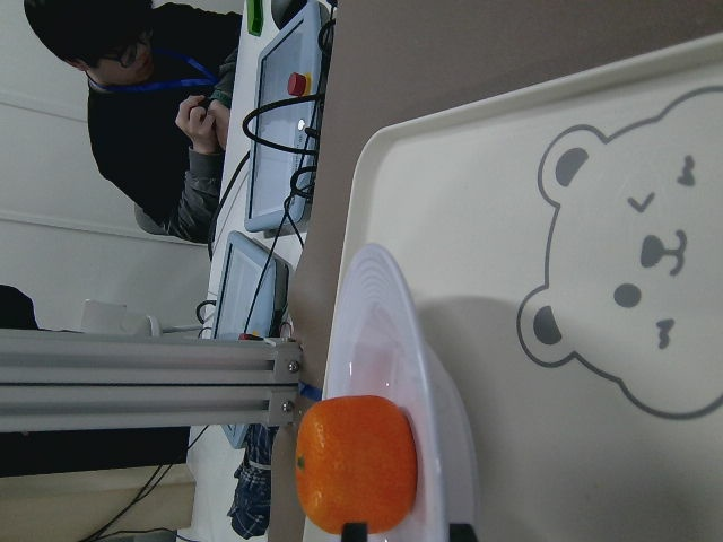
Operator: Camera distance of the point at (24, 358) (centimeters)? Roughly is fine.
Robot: ~34 centimeters
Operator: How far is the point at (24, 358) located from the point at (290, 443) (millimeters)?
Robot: ~203 millimeters
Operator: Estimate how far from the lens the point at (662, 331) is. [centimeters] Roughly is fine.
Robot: ~19 centimeters
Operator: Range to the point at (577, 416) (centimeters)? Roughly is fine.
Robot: ~21 centimeters
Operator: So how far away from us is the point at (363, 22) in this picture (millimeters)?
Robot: ~410 millimeters
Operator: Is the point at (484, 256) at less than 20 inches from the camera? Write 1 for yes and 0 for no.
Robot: 1
